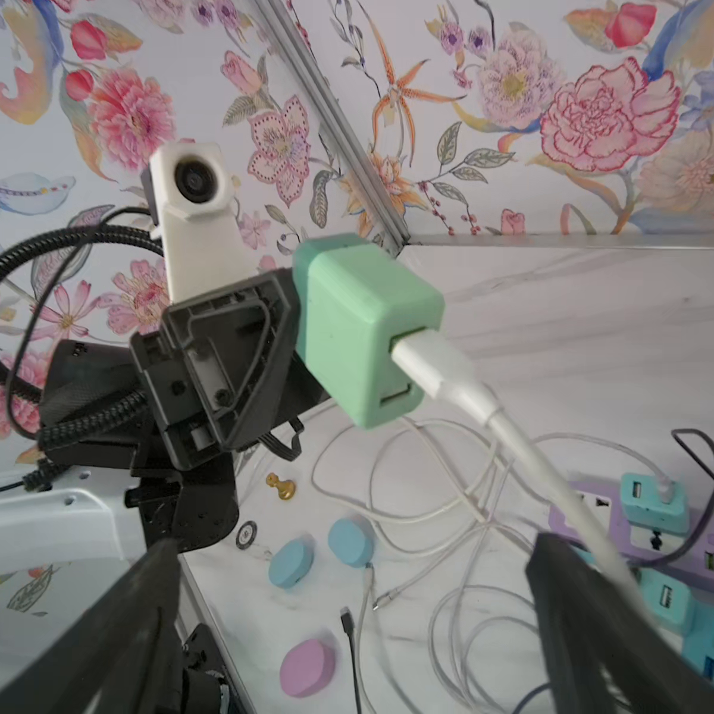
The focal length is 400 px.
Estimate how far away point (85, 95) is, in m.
0.550
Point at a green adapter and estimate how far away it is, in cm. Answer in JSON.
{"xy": [363, 296], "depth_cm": 11.0}
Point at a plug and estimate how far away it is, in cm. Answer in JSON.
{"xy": [653, 514], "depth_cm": 30.5}
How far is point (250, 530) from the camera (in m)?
0.621
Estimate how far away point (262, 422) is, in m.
0.167
